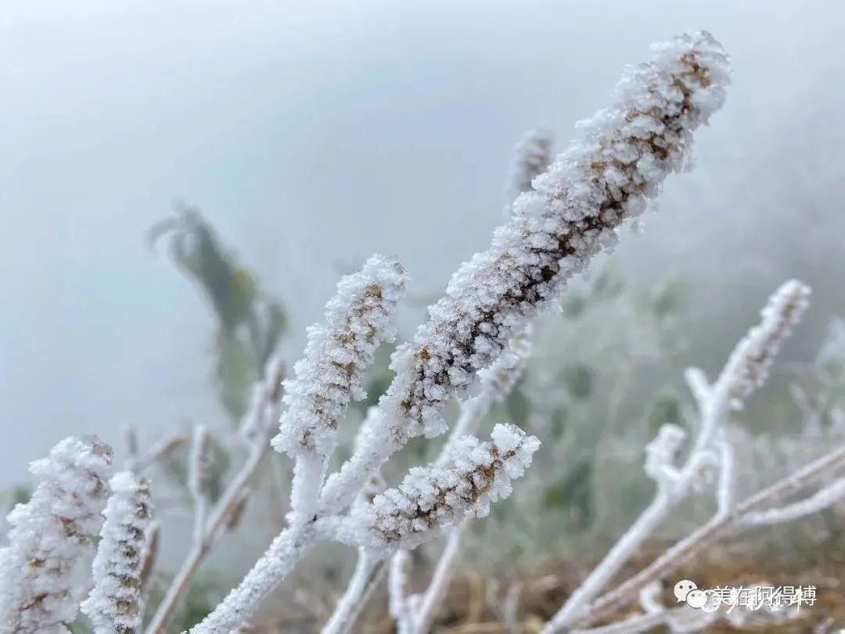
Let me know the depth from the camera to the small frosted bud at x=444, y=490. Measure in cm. 15.0
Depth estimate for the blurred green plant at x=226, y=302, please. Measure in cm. 68.1
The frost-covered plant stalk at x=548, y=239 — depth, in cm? 14.4
